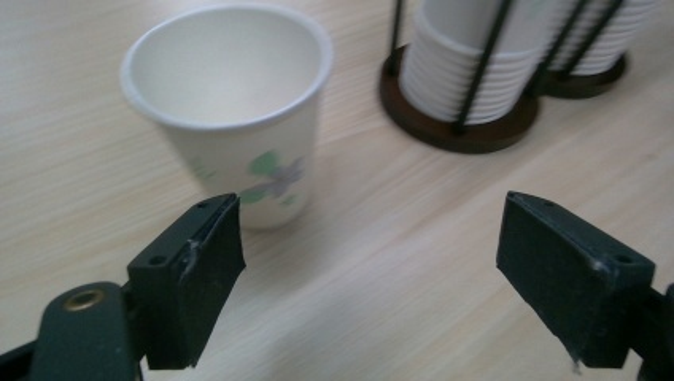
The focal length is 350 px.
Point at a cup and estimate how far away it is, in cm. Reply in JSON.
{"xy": [226, 72], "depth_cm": 15.8}
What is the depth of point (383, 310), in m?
0.152
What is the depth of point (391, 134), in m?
0.216
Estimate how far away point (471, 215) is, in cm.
18.3
